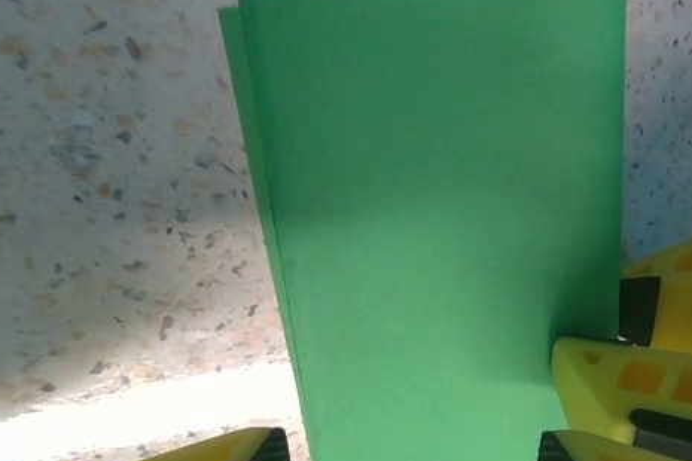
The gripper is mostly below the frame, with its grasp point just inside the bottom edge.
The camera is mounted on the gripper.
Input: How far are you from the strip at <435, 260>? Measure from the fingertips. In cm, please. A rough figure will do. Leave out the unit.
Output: 6
